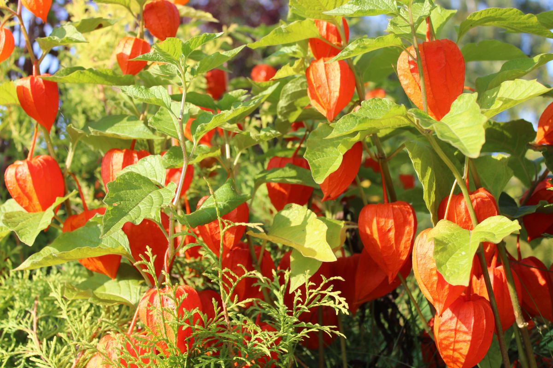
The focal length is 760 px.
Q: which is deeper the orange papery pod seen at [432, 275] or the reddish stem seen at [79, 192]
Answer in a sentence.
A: That would be the reddish stem.
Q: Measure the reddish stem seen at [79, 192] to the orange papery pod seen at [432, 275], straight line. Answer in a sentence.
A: They're about 28.5 centimeters apart.
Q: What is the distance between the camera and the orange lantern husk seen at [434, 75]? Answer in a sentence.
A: The camera is 49.4 centimeters from the orange lantern husk seen at [434, 75].
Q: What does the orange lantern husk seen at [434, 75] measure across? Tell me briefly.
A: 5.1 centimeters or so.
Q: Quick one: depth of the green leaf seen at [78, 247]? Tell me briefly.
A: About 54.0 centimeters.
